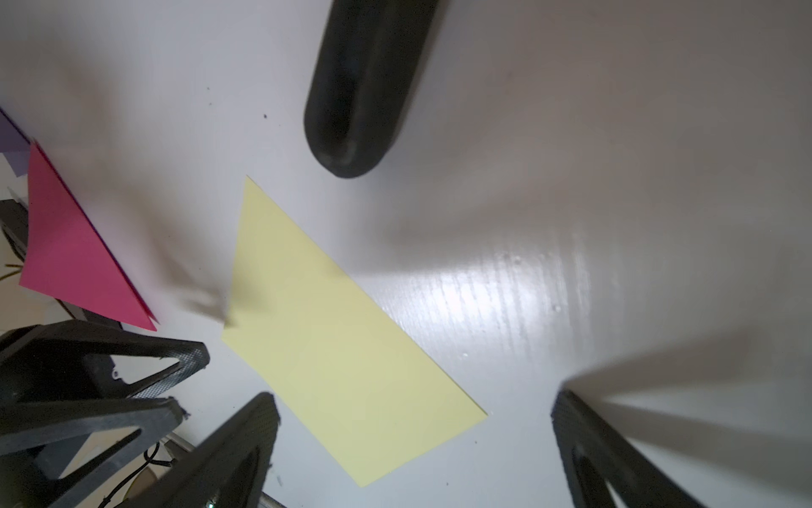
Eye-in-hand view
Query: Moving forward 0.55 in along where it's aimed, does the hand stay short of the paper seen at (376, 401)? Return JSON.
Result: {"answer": true}
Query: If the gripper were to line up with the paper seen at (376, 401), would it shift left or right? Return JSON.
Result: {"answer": "left"}
